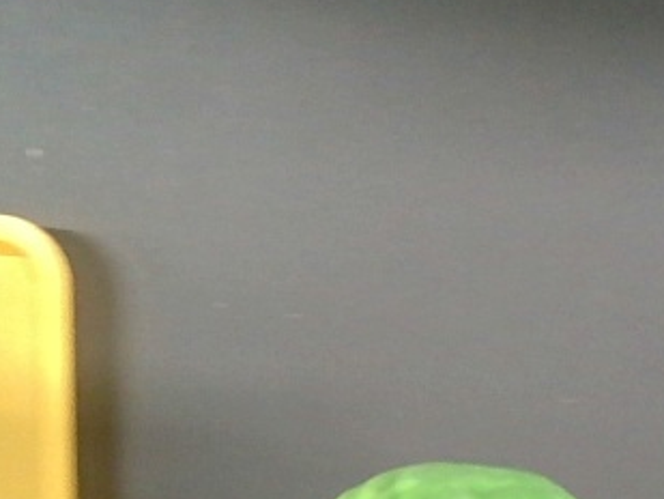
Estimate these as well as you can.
| pixel (299, 220) range from camera (centimetres) | 48 |
| pixel (312, 287) depth estimate (centimetres) | 48 |
| pixel (22, 211) depth estimate (centimetres) | 51 |
| pixel (175, 63) camera distance (centimetres) | 49 |
| depth at pixel (527, 442) (centimetres) | 46 |
| depth of pixel (596, 383) (centimetres) | 45 |
